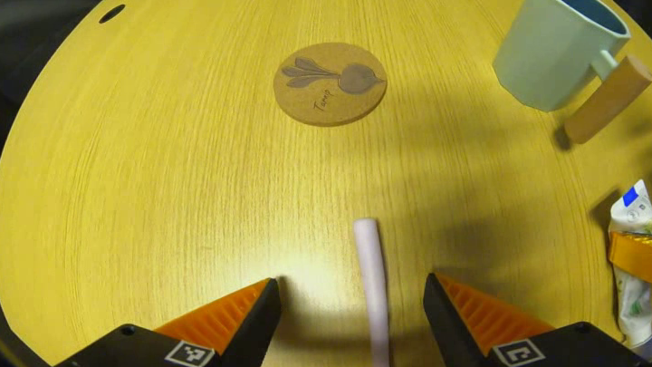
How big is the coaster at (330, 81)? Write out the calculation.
True span ≈ 8.1 cm
Edge pixels: (273, 84), (386, 84)
Apparent span = 386 - 273 = 113 px
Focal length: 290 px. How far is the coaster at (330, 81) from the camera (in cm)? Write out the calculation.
Distance from the camera = focal length · true span / apparent span = 290 · 8.1 / 113 = 20.8 cm
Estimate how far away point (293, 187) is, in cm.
16.9
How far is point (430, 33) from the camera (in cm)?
22.0
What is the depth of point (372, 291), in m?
0.135
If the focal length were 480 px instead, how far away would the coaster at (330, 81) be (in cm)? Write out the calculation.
Distance from the camera = focal length · true span / apparent span = 480 · 8.1 / 113 = 34.4 cm
